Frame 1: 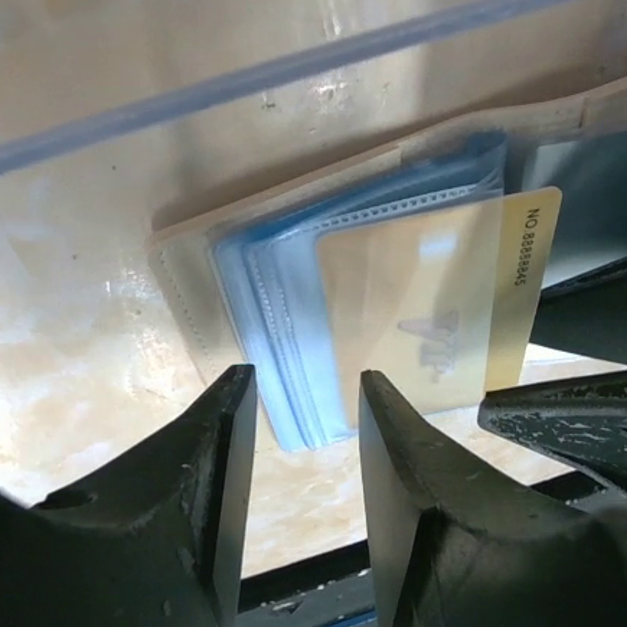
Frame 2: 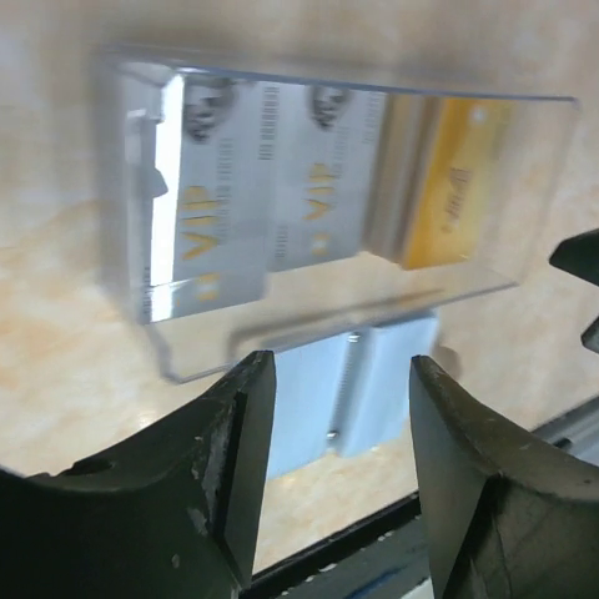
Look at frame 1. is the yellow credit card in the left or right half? right
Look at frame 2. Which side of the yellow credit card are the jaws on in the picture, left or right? left
